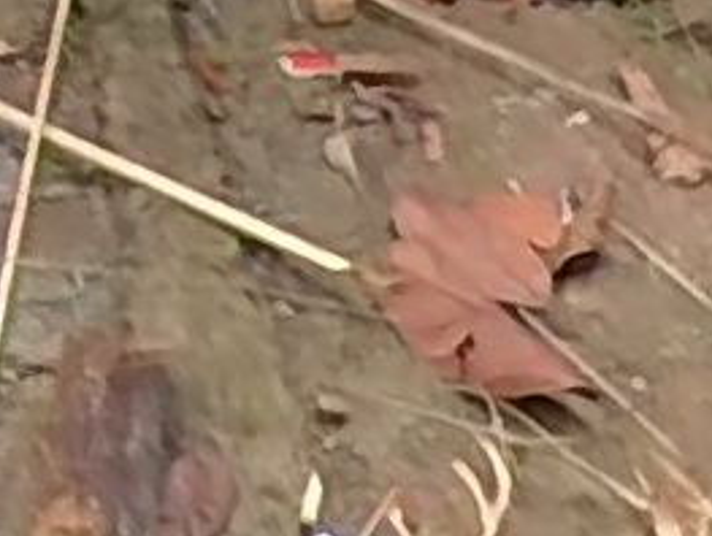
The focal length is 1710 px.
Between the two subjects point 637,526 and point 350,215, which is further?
point 350,215

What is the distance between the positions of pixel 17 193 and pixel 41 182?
16 mm

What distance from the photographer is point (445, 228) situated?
1.003 meters

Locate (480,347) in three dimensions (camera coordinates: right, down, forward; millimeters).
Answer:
(69, 44, 958)

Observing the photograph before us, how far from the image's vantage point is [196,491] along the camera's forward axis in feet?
2.857

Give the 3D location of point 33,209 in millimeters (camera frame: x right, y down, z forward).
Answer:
(-197, -36, 1033)

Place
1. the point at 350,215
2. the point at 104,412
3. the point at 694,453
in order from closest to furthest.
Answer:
1. the point at 104,412
2. the point at 694,453
3. the point at 350,215

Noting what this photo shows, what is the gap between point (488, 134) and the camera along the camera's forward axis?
1.125m

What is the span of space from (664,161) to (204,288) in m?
0.323

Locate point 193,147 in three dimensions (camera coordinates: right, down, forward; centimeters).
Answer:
(-10.2, -7.6, 107.2)

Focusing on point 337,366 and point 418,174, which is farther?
point 418,174

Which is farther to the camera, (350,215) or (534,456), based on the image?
(350,215)

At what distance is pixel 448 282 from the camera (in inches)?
38.27

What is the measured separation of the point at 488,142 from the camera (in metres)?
1.121

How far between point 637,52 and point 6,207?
0.460 metres

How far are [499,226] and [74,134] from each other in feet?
0.882

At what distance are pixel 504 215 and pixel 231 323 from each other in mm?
189

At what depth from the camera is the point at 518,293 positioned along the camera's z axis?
1009 millimetres

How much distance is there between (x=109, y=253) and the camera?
102.1 cm

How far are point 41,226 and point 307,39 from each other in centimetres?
23.5

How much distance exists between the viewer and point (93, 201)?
103.6cm

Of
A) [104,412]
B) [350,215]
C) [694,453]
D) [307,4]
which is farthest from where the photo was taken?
[307,4]

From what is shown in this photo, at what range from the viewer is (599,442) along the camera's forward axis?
0.933 meters
